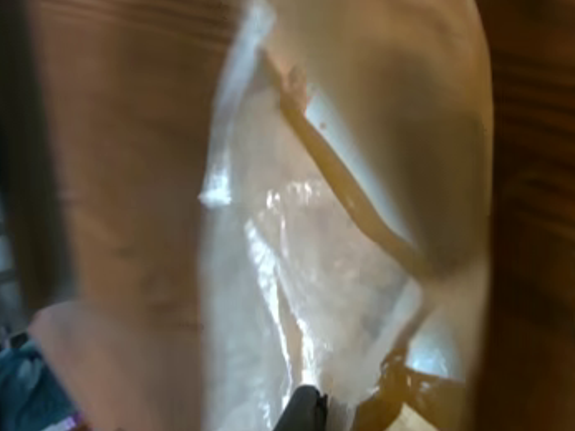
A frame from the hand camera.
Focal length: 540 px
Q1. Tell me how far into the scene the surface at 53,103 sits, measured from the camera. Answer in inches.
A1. Roughly 15.4in.

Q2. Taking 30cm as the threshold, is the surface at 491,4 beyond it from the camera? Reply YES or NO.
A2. NO.

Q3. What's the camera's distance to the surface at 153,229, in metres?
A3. Roughly 0.303m.

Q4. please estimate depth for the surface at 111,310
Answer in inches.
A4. Roughly 15.6in.

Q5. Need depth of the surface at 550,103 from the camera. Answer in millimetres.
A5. Roughly 111mm.

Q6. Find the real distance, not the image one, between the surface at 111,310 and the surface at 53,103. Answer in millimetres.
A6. Roughly 149mm.

